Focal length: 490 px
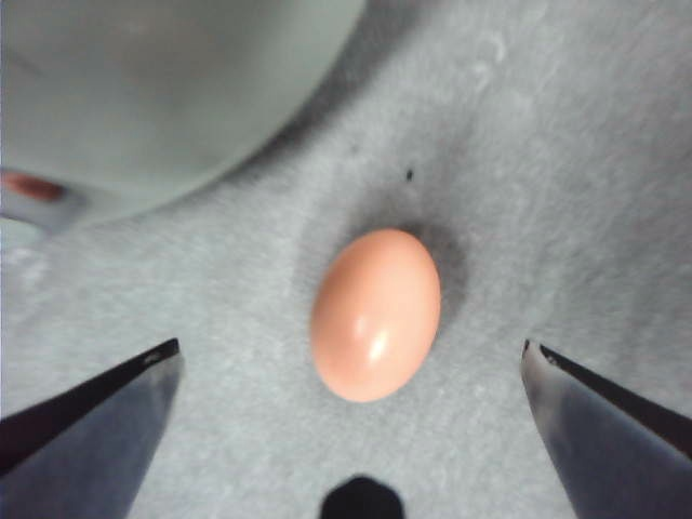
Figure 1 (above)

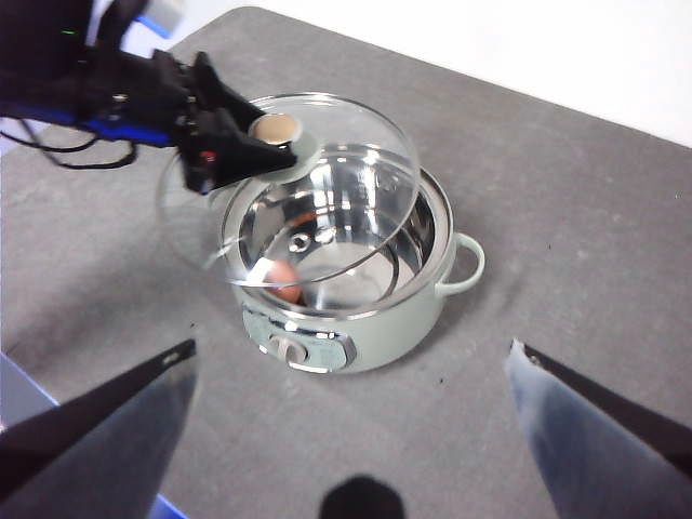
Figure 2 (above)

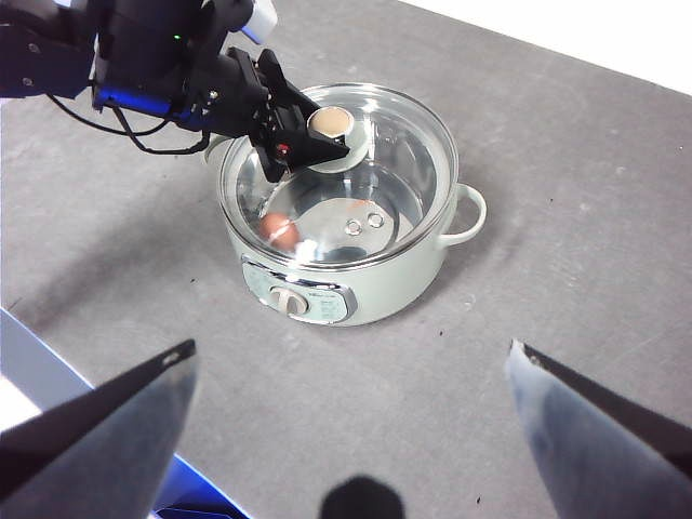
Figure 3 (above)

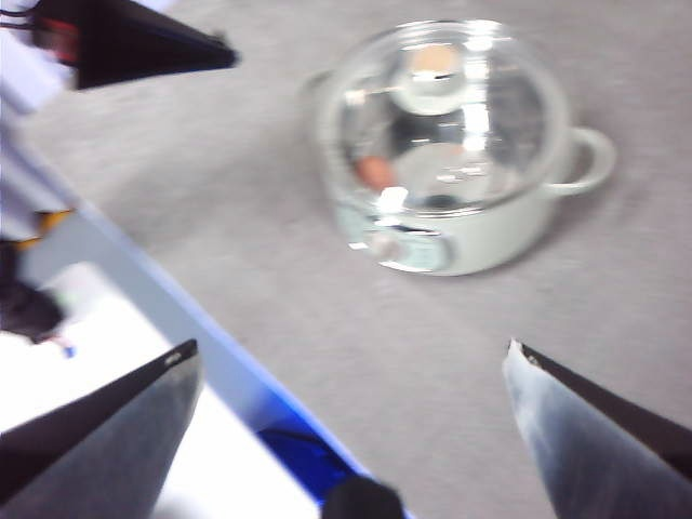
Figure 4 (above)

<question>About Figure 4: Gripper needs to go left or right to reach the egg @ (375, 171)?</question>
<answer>Right</answer>
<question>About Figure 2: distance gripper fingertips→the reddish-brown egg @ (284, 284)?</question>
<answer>347 mm</answer>
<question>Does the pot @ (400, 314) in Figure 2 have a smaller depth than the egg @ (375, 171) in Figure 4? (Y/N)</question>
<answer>Y</answer>
